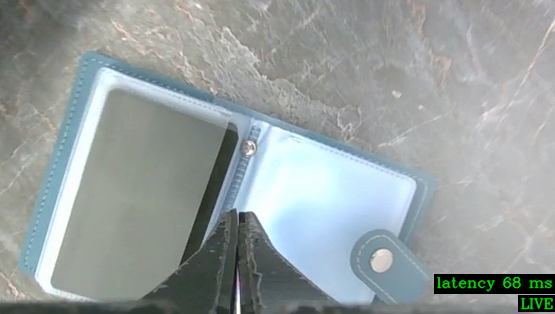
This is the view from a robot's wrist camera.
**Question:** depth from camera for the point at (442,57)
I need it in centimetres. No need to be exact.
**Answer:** 20cm

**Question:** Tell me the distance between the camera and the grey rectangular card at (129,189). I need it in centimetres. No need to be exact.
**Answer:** 18cm

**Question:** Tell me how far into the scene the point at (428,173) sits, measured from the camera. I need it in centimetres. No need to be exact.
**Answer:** 20cm

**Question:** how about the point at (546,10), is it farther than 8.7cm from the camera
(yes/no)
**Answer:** yes

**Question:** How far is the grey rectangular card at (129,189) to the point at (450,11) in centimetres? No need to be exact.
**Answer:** 15cm

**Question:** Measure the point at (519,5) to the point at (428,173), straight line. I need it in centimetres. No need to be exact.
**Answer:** 8cm

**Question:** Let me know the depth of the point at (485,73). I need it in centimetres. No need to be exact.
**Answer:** 20cm

